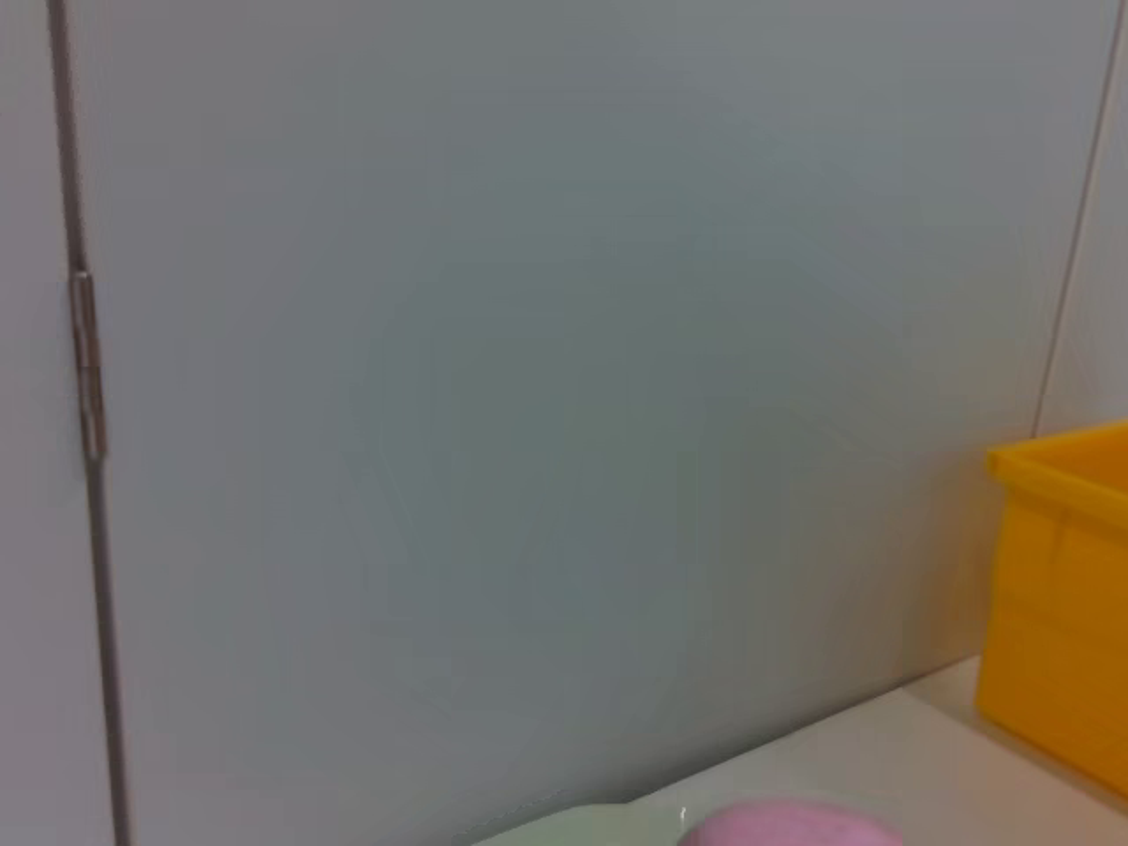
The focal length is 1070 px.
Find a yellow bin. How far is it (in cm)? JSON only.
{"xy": [1054, 660], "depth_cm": 42.7}
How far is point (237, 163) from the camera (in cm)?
25.8
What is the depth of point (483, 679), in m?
0.349
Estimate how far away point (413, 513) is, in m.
0.315
